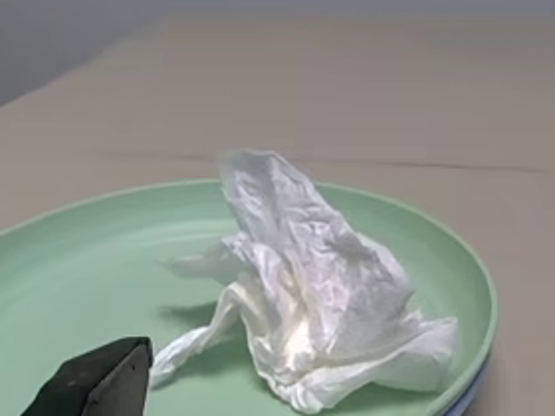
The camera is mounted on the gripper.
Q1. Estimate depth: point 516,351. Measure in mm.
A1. 272 millimeters

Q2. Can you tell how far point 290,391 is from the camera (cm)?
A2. 21.6 centimeters

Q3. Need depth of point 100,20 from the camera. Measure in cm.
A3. 142.9 centimeters

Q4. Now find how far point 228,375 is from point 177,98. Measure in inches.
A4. 17.5 inches

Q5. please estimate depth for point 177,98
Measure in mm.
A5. 650 millimeters

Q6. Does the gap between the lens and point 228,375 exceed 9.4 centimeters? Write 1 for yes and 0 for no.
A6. 1

